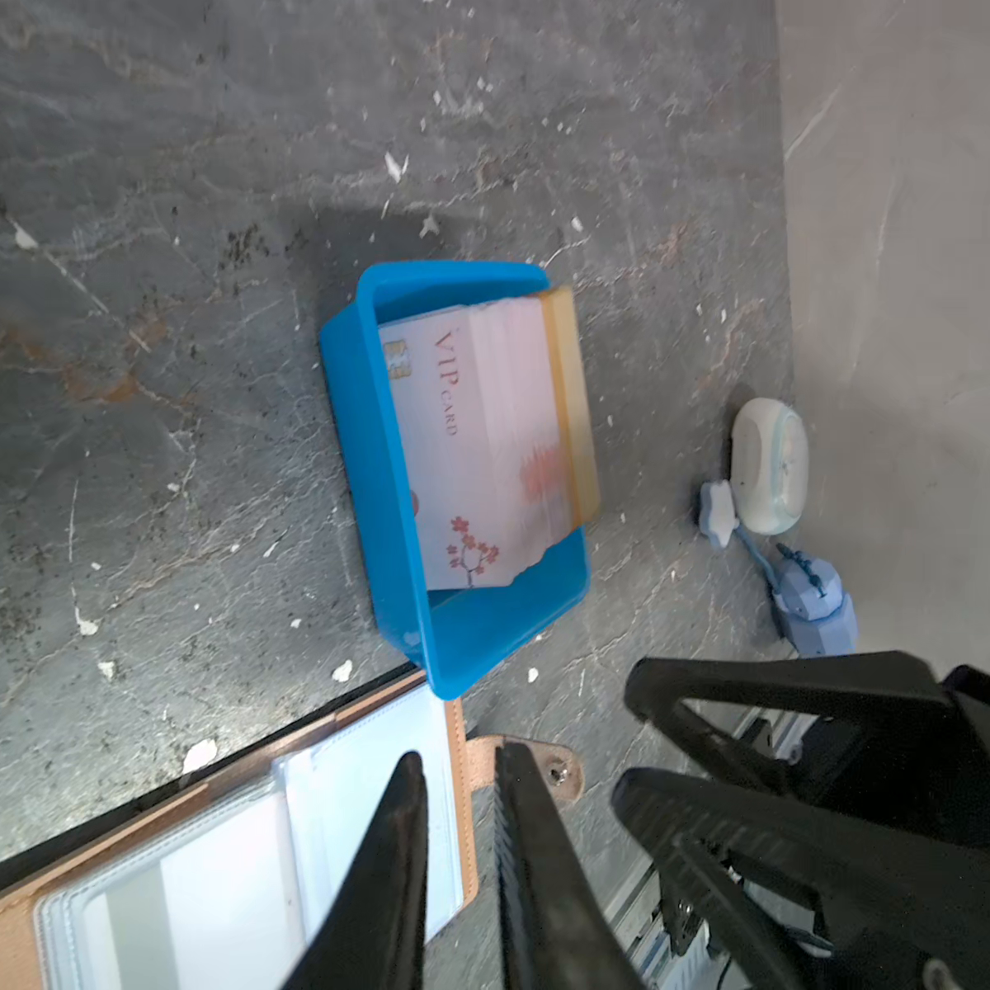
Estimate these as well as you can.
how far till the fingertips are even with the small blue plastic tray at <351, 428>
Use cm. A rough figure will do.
I'd say 11 centimetres.
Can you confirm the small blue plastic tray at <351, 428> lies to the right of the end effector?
no
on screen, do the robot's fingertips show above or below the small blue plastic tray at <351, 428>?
In the frame, the robot's fingertips are below the small blue plastic tray at <351, 428>.
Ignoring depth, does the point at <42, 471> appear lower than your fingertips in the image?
No.
